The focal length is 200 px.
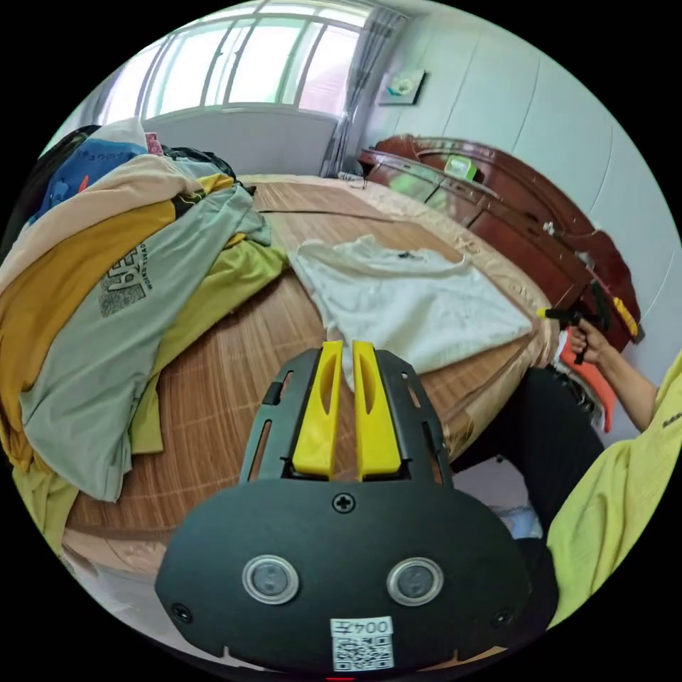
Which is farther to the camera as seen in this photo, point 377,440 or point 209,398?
point 209,398

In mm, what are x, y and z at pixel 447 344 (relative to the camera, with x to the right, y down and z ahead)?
(236, -7, 427)

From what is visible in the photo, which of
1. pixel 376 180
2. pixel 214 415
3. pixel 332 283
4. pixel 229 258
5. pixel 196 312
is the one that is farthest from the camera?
pixel 376 180

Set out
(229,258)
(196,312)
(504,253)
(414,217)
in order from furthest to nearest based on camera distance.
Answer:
(414,217)
(504,253)
(229,258)
(196,312)

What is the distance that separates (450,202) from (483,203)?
0.264m

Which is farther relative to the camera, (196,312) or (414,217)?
(414,217)

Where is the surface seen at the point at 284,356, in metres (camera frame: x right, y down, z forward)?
(-0.101, 0.016, 0.327)

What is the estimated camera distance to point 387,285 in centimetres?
52.0

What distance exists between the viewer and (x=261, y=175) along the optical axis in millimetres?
1309

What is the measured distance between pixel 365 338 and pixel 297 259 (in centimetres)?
28.3

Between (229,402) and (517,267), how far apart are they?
145.5 cm

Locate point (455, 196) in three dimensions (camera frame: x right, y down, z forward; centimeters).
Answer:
(83.5, -113.1, 110.9)

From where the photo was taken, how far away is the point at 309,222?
72.7 cm

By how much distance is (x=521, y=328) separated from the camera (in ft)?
1.843

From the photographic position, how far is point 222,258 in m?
0.345

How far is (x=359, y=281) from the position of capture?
0.496 metres

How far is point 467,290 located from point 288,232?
0.688 meters

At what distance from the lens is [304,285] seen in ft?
1.509

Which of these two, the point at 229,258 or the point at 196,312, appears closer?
the point at 196,312

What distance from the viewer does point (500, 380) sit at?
396 millimetres

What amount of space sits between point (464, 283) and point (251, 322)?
2.435 ft

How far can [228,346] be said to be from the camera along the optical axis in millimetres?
313

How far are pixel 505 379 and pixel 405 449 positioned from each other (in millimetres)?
514
